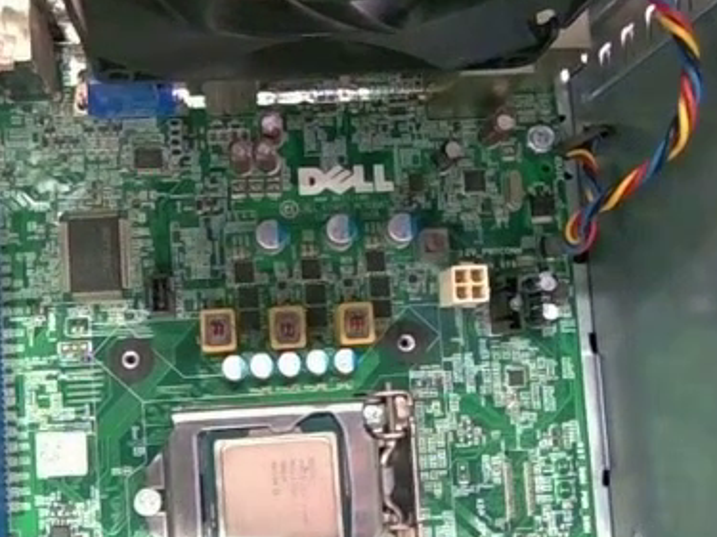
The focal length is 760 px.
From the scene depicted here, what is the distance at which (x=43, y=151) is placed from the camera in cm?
20.2

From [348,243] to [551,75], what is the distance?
76 millimetres

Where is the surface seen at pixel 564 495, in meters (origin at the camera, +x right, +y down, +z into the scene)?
(0.057, 0.063, 0.213)

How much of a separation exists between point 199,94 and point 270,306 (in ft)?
0.21

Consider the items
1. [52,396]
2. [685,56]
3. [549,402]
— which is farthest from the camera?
[549,402]

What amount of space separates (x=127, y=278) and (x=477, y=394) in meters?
0.10

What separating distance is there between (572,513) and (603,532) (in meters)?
0.02

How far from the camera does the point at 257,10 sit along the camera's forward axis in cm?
15.5

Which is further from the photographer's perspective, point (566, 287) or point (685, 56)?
point (566, 287)

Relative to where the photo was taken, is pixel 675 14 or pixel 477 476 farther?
pixel 477 476

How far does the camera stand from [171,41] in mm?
149

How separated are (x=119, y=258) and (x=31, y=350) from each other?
34 millimetres

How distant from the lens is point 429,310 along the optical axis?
21.4 cm

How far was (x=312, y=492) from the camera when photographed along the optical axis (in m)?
0.20

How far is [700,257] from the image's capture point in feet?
0.59

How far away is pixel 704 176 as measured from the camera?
0.18 meters

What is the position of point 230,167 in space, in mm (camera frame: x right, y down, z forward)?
(-36, -28, 209)

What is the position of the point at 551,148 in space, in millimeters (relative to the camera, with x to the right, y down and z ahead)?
(55, -34, 227)

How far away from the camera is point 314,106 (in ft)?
0.71

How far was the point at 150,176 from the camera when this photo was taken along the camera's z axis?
20.6 centimetres

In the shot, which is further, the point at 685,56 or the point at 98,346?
the point at 98,346

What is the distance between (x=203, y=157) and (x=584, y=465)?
0.14 m

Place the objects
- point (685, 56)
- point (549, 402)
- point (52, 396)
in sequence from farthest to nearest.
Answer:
point (549, 402) → point (52, 396) → point (685, 56)
